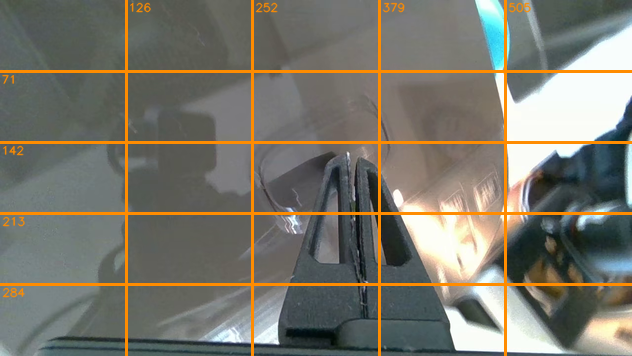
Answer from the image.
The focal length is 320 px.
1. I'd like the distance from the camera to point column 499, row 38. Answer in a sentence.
The depth is 380 mm.
